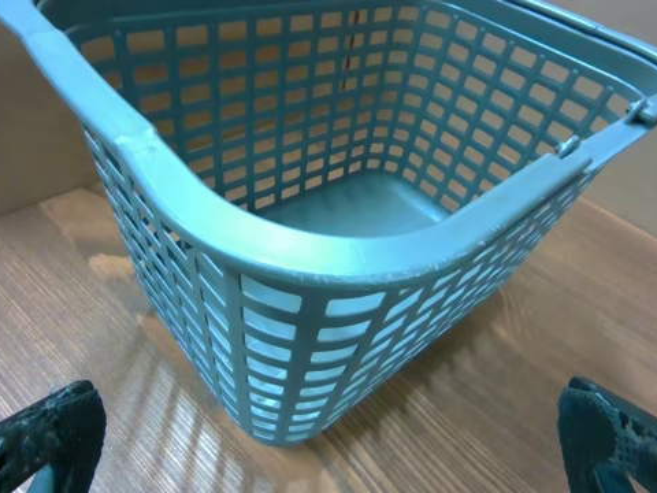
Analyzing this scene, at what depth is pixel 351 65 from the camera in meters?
0.47

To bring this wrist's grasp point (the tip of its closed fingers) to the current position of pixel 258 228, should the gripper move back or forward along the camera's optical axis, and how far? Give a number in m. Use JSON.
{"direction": "forward", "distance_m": 0.033}

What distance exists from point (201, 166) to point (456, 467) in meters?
0.35

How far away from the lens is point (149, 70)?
0.34 metres

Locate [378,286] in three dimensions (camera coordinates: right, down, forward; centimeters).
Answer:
(1.4, 1.1, 12.6)

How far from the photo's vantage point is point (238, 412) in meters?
0.31

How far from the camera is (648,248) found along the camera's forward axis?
64.7 centimetres

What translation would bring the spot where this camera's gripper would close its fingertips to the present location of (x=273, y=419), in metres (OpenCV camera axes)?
(-0.036, 0.078, 0.192)

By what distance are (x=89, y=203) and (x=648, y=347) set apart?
678 millimetres

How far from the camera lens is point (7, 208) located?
0.50 meters

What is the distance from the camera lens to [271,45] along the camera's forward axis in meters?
0.39

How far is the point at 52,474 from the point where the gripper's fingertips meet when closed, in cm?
5.4

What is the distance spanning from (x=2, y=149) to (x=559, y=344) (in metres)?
0.63

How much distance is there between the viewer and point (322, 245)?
12.7cm

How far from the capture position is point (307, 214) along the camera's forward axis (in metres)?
0.53

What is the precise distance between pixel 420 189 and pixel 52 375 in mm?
454

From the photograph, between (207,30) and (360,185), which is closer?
(207,30)

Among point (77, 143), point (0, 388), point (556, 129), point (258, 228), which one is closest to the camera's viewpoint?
point (258, 228)

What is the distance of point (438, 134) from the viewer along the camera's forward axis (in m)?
0.54

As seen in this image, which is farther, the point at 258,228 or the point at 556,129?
the point at 556,129

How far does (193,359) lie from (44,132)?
316mm

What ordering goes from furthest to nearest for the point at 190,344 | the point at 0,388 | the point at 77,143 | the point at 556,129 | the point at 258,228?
1. the point at 77,143
2. the point at 556,129
3. the point at 0,388
4. the point at 190,344
5. the point at 258,228

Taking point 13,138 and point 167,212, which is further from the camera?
point 13,138

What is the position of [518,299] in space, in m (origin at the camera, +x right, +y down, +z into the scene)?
(0.228, 0.063, 0.530)

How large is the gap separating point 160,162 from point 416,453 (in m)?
0.34

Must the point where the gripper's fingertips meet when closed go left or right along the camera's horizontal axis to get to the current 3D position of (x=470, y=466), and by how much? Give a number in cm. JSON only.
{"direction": "right", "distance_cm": 12.1}

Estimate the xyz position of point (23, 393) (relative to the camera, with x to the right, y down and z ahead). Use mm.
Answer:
(-250, 121, 364)
